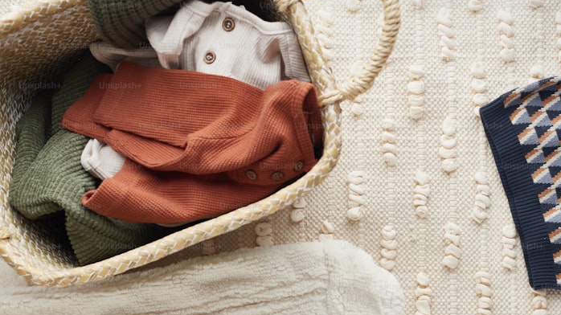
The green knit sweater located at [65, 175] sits 98 cm from the camera.
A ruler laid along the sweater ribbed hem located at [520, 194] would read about 24 cm.
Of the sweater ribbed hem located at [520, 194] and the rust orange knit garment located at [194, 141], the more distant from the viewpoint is the sweater ribbed hem.
